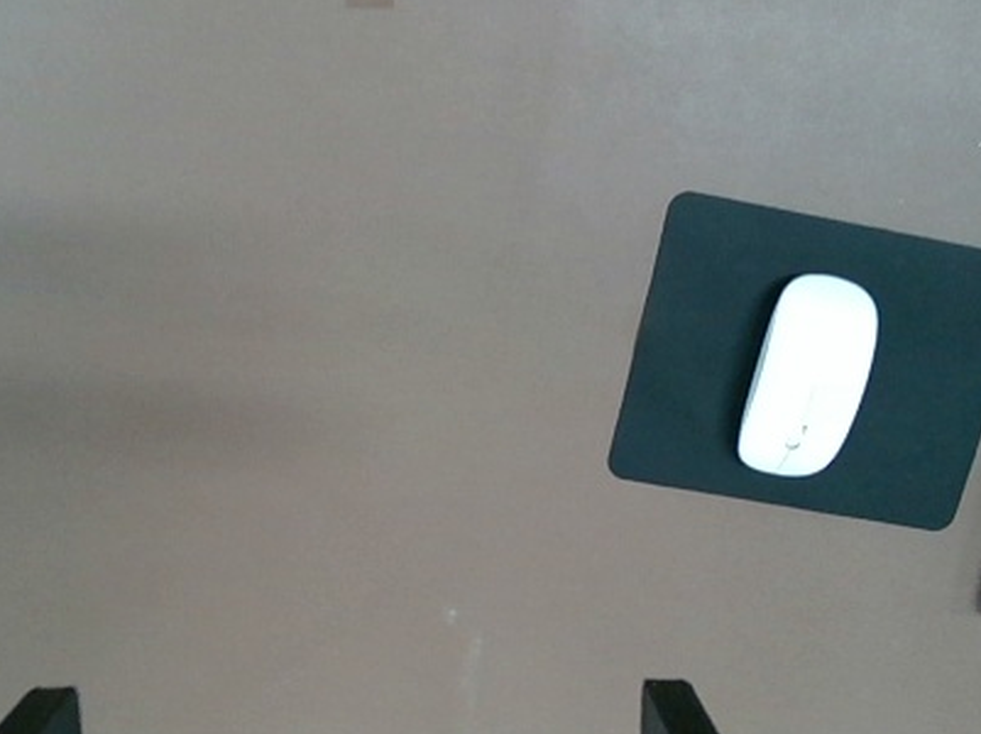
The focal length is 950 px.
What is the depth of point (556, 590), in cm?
54.7
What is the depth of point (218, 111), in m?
0.482
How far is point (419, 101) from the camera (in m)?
0.484
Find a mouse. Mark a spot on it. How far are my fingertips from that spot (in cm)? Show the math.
Where the fingertips would meet: at (366, 701), depth ≈ 16.4 cm
Mouse: at (818, 351), depth ≈ 49.9 cm
Forward = object depth - fingertip depth = 49.9 - 16.4 = 33.5 cm
Right of the fingertips ≈ 21.8 cm
Down from the fingertips ≈ -5.8 cm
Total distance = √(forward² + right² + down²) = √(33.5² + 21.8² + (-5.8)²) = 40.4 cm
